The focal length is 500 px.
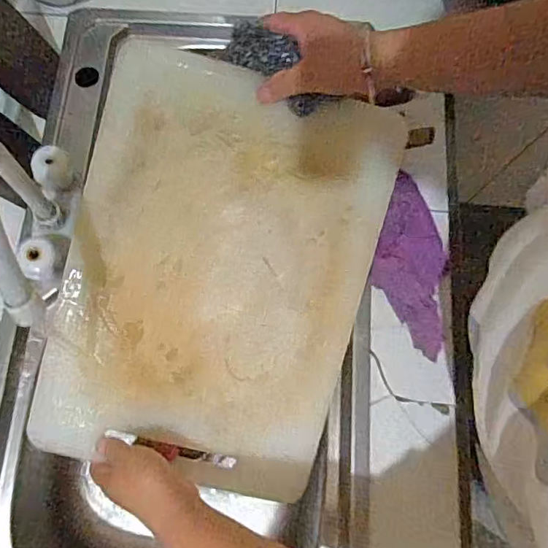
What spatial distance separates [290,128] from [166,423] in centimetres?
30.6

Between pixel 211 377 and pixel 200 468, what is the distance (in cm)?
9.2

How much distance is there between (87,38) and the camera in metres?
0.635

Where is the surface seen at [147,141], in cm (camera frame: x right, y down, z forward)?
(-11.8, -12.2, 44.5)

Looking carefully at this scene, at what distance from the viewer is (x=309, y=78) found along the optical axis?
435mm

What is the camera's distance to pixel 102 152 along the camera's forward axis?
446 millimetres

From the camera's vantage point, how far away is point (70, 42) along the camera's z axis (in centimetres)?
63.4

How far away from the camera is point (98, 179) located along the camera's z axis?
44.7 centimetres

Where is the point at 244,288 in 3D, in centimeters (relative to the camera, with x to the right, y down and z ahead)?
(-3.0, 1.4, 47.6)

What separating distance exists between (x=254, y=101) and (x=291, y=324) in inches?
8.33

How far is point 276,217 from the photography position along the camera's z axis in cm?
47.2

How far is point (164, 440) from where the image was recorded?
0.482 m

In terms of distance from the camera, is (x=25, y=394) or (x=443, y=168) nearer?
(x=25, y=394)

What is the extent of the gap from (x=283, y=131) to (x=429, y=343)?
274mm

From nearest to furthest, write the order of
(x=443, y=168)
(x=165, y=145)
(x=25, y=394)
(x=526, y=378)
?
(x=526, y=378), (x=165, y=145), (x=25, y=394), (x=443, y=168)

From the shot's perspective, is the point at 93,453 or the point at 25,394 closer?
the point at 93,453

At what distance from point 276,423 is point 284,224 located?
195mm

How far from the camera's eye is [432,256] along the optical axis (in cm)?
56.6

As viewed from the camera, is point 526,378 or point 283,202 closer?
point 526,378

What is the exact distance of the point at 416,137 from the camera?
55.9 cm

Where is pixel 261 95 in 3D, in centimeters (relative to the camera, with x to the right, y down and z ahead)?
(-1.3, -16.1, 44.7)

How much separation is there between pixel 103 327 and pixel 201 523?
0.191 m

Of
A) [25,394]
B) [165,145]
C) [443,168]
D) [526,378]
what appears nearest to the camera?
[526,378]
